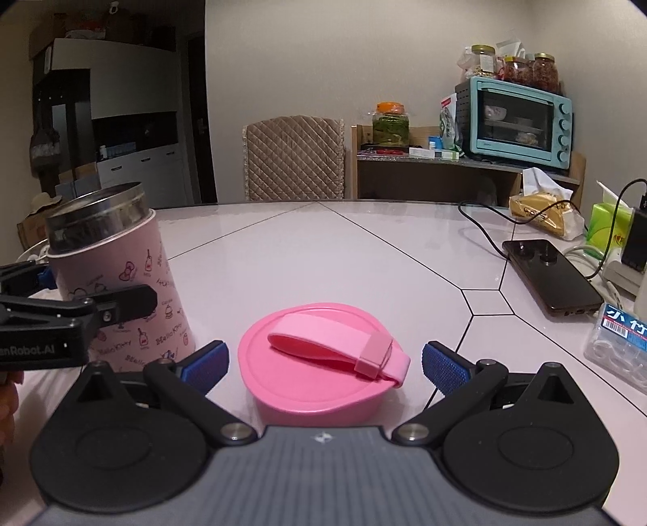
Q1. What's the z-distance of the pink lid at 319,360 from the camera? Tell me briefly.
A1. The camera sees the pink lid at 319,360 at a depth of 15.9 centimetres.

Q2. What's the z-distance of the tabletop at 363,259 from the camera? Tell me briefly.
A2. The camera sees the tabletop at 363,259 at a depth of 34.8 centimetres.

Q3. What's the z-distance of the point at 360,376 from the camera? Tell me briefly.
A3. The camera sees the point at 360,376 at a depth of 14.5 centimetres.

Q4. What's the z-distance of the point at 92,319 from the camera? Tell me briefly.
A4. The camera sees the point at 92,319 at a depth of 10.8 centimetres.

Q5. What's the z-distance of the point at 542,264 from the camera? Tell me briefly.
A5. The camera sees the point at 542,264 at a depth of 28.1 centimetres.

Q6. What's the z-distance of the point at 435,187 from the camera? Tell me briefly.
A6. The camera sees the point at 435,187 at a depth of 116.4 centimetres.

